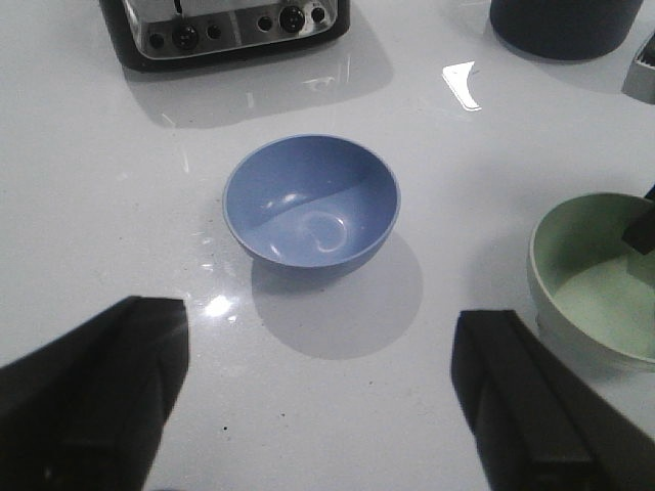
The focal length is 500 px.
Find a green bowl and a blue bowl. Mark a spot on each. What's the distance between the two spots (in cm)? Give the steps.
Green bowl: at (592, 283), depth ≈ 38.2 cm
Blue bowl: at (312, 202), depth ≈ 43.5 cm
Difference across the image ≈ 22.2 cm
Depth difference = 43.5 − 38.2 = 5.3 cm
Distance = √(difference across the image² + depth difference²) = √(22.2² + 5.3²) = 22.8 cm
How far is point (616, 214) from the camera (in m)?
0.37
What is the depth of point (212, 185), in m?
0.46
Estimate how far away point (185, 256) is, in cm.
41.2
